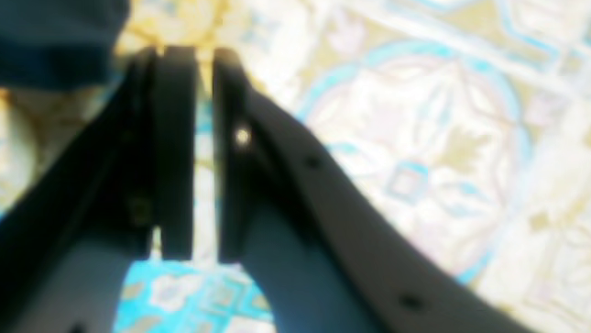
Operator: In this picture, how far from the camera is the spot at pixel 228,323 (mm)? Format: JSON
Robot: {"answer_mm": 160}
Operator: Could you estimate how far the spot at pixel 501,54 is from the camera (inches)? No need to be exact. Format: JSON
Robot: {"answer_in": 7}
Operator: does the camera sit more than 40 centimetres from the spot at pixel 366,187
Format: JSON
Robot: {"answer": false}
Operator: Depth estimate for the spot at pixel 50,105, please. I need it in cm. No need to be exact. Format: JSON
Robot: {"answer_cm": 12}
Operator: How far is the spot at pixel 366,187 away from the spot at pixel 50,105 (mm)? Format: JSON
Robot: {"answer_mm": 97}
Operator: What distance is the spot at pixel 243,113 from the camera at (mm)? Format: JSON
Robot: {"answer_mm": 94}
